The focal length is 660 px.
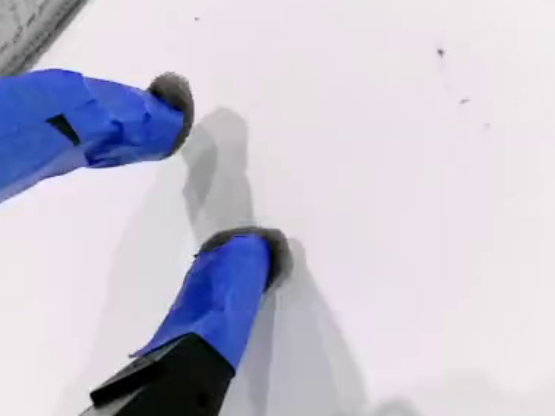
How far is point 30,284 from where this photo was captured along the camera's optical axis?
0.216m

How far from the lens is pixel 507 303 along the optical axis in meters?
0.127

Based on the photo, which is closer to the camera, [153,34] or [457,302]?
[457,302]

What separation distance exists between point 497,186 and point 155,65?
102mm

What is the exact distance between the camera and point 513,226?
0.126 metres

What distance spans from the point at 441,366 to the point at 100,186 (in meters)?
0.112

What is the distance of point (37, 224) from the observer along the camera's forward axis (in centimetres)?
21.4

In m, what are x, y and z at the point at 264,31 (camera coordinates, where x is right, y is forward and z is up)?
(-0.003, 0.161, 0.043)

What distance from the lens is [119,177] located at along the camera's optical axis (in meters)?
0.192

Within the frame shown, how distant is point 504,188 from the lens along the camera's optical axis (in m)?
0.126

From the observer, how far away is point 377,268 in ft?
0.471

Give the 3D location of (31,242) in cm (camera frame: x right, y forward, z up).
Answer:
(-7.8, 21.6, -1.1)

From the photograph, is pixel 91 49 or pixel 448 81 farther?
pixel 91 49

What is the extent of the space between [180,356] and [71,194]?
0.119m

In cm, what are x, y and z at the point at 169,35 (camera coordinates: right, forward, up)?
(-3.0, 18.1, 4.7)

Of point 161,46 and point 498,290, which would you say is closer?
point 498,290

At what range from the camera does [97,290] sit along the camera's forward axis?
0.197 meters

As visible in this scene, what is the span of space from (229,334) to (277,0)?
86 mm

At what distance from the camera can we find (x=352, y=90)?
146mm

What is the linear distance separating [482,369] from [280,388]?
0.051 m

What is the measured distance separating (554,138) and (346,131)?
0.149 ft
